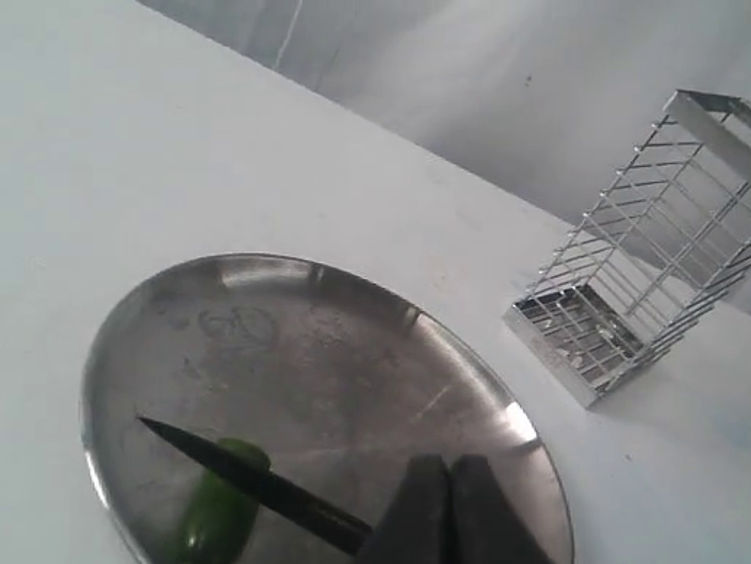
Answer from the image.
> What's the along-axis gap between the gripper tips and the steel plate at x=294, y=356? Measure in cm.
25.3
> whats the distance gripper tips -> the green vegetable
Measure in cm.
19.0
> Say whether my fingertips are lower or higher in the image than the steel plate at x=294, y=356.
lower
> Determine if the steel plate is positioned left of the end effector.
yes
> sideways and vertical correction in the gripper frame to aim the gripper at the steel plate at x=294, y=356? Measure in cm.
8.0 left, then 8.4 down
